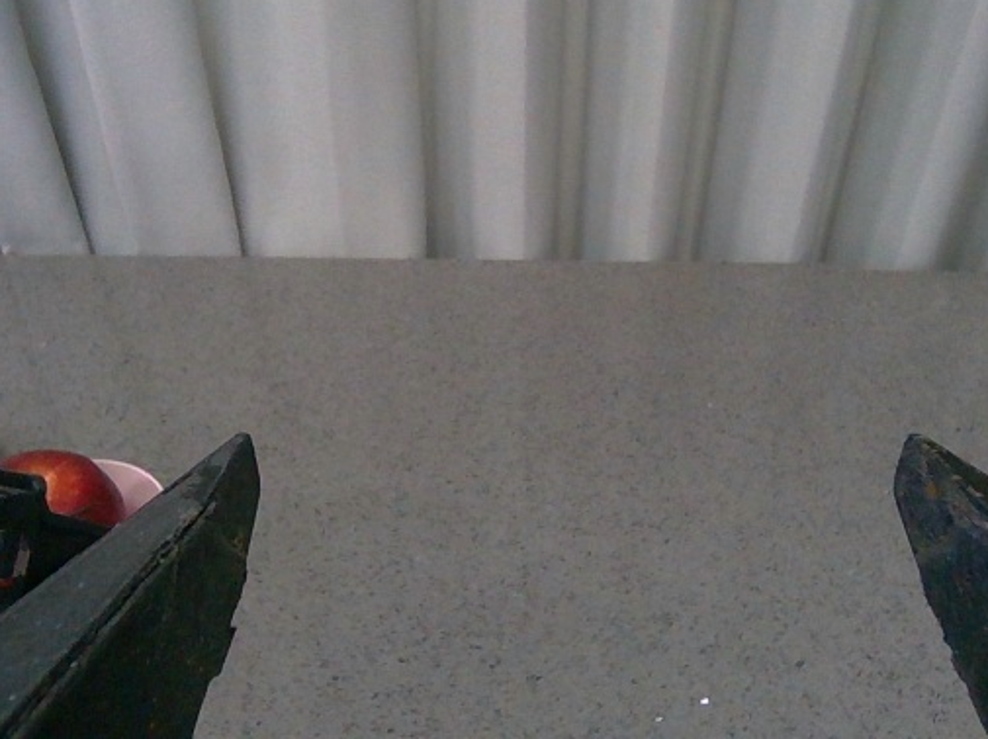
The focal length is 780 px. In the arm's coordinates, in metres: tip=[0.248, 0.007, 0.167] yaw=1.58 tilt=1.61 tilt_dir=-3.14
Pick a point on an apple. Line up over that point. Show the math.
Apple: pixel (81, 493)
Going straight down, the gripper lands: below the picture
Gap right in the picture ≈ -0.207 m
Gap up in the picture ≈ 0.196 m
Picture right, in the arm's axes = (cos(yaw), sin(yaw)) = (cos(1.58), sin(1.58)) = (-0.009, 1.000)
Picture up, in the arm's axes = (-sin(yaw), cos(yaw)) = (-1.000, -0.009)
Move = gap right × picture right + gap up × picture up = -0.207 × (-0.009, 1.000) + 0.196 × (-1.000, -0.009) = (-0.194, -0.209) m
Goal = tip + move = (0.248, 0.007) + (-0.194, -0.209) = (0.054, -0.202) m
Length of the move = √((-0.194)² + (-0.209)²) = 0.285 m
Lined up to begin with (within 0.02 m)? 0.285 ≥ 0.02, so no
